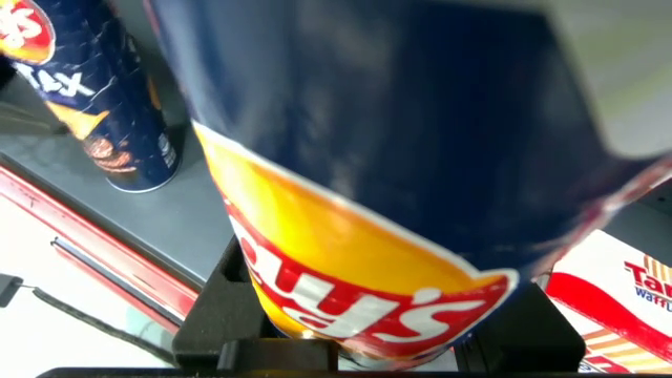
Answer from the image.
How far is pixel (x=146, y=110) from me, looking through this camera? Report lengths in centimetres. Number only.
25.8
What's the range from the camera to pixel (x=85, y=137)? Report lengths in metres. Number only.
0.243
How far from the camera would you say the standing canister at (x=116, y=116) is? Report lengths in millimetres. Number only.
238
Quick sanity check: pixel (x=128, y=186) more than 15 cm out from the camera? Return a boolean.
True
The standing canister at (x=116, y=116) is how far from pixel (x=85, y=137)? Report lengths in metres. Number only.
0.029
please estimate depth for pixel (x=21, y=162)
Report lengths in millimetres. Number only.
333
